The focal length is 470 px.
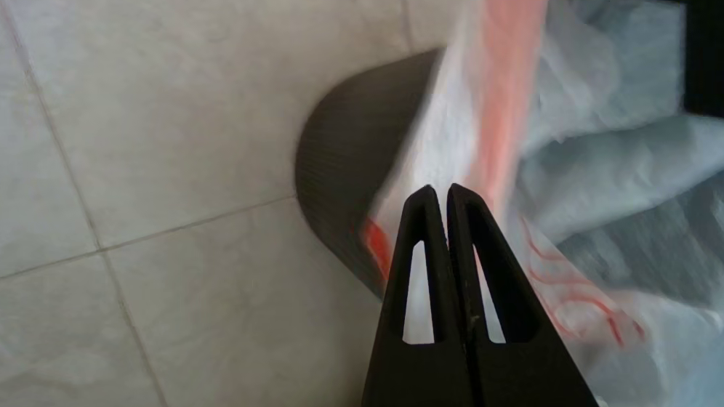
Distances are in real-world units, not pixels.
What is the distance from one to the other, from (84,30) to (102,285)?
0.194 m

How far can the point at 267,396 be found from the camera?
471 millimetres

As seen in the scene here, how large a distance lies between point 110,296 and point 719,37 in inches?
16.83

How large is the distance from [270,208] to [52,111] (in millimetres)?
176

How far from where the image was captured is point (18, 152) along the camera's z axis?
35.9cm

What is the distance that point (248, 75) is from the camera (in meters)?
0.415

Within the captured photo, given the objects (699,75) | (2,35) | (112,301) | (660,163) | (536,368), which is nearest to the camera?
(536,368)

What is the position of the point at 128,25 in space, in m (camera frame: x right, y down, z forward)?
(-0.174, -0.134, 0.374)

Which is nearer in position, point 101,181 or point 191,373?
point 101,181

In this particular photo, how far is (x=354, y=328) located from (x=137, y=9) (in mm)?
344

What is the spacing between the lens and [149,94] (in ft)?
1.271

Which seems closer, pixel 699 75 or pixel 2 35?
pixel 699 75

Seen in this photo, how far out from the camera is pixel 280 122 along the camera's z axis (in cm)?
43.3

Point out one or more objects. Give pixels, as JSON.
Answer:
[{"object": "bin", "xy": [343, 171]}]

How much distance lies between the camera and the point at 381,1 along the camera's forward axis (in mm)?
450

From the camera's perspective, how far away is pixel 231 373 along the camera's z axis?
0.452m

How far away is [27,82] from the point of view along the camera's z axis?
0.355m

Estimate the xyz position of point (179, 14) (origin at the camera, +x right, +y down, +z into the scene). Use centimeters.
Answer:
(-14.2, -14.7, 38.6)
